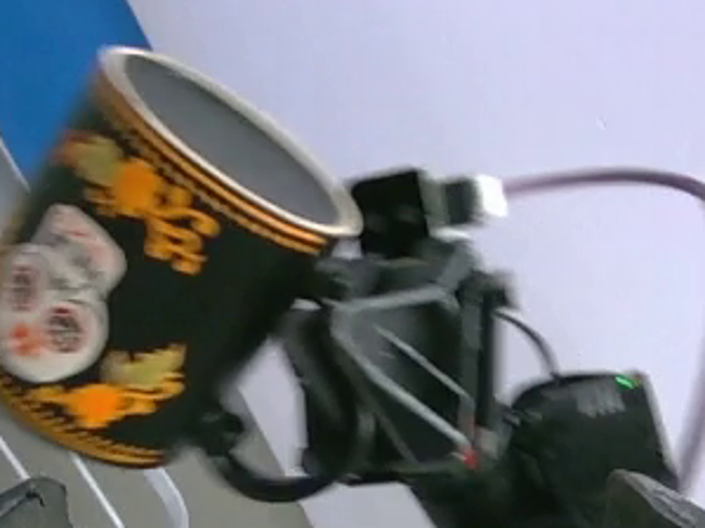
Give an estimate of the overall length of the dark mug at pixel x=175, y=227. Use a full sentence.
In real life, the dark mug at pixel x=175, y=227 is about 13.7cm long.

